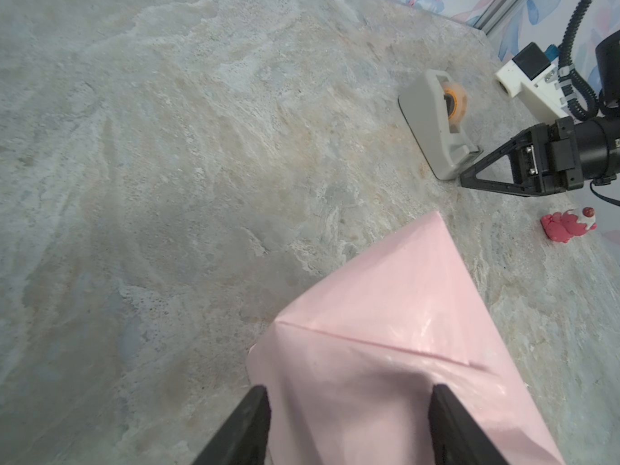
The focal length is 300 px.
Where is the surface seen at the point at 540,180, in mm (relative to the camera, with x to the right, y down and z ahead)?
(230, -48, 273)

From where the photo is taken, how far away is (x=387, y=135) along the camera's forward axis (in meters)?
0.343

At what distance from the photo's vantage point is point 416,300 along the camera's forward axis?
0.105 meters

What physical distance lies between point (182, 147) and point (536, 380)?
0.395 meters

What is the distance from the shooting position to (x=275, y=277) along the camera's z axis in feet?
0.763

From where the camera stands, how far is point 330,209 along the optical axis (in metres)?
0.274

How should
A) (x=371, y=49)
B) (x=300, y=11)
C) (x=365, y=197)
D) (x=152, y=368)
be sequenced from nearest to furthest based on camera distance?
(x=152, y=368) < (x=365, y=197) < (x=300, y=11) < (x=371, y=49)

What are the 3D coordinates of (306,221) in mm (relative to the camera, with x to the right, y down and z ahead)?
(-1, -9, 259)

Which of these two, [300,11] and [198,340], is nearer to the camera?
[198,340]

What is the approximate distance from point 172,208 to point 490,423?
0.702ft

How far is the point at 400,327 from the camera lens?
0.330 feet

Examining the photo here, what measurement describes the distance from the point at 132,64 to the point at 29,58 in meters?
0.057

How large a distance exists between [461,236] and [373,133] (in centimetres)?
15.0

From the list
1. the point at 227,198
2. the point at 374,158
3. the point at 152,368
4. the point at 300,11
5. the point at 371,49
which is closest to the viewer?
the point at 152,368

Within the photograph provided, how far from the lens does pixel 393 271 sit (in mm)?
110

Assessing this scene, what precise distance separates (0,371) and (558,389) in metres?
0.449

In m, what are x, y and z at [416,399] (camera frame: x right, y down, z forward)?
(0.034, 0.049, 0.093)

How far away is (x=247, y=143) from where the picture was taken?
0.267 meters

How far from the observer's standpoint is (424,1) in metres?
0.539

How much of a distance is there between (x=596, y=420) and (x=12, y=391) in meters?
0.502

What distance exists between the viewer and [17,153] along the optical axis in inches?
8.05

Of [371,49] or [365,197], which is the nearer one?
[365,197]

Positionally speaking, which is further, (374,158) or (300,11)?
(300,11)
